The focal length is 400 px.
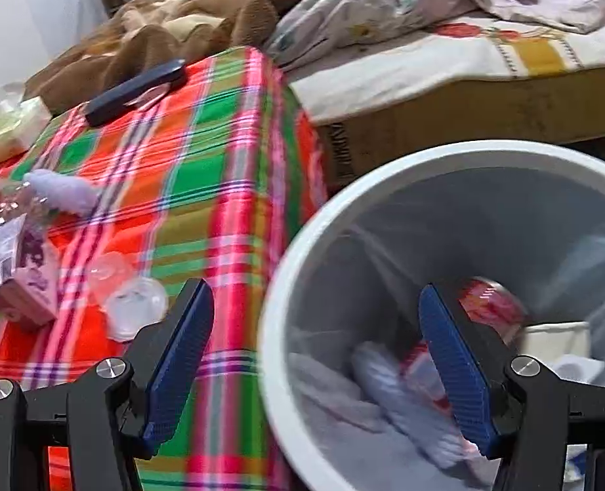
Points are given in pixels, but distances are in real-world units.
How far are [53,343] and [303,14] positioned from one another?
0.598m

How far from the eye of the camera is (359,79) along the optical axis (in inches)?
22.89

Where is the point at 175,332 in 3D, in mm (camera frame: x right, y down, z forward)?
(-31, 22, 94)

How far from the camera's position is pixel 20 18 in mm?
1308

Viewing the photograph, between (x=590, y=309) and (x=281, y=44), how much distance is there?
0.577 m

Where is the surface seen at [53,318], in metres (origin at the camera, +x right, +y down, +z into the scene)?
(-0.174, 0.057, 0.242)

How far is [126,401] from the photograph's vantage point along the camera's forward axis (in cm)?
7.5

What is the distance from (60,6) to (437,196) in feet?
7.395

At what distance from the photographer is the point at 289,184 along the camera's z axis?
1.089 ft

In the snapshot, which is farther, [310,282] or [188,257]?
[188,257]

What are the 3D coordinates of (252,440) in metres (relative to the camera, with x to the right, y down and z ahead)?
(-0.022, 0.089, 0.166)

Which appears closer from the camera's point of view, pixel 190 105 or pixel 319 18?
pixel 190 105

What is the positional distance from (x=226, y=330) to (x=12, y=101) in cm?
54.1

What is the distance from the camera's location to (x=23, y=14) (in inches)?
52.17

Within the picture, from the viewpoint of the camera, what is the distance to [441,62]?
0.555m

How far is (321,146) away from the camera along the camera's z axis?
610 millimetres

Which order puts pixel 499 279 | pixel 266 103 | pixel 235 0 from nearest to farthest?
1. pixel 499 279
2. pixel 266 103
3. pixel 235 0

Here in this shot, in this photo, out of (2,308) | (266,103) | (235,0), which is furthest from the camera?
(235,0)

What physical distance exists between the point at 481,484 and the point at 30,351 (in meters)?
0.317

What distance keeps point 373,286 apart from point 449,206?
0.075 metres

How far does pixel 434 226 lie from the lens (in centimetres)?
26.6

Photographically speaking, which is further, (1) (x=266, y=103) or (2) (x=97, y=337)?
(1) (x=266, y=103)

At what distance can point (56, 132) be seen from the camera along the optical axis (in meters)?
0.477
